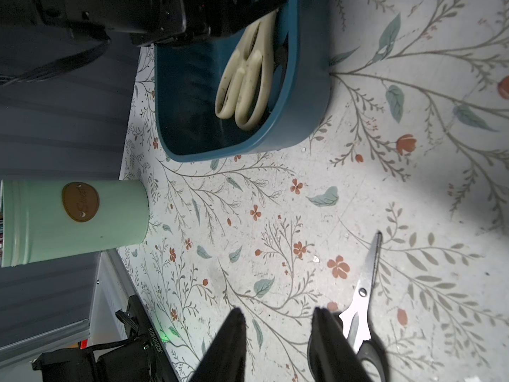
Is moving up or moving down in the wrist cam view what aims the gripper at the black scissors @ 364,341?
Down
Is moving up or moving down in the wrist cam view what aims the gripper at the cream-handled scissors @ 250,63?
Up
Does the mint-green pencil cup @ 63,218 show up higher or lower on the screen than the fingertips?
Higher
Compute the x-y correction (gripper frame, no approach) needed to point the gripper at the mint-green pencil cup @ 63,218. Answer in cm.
28.1 cm left, then 8.6 cm down
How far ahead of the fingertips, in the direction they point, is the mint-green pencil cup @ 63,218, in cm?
19.0 cm
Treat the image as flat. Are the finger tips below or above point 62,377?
Above
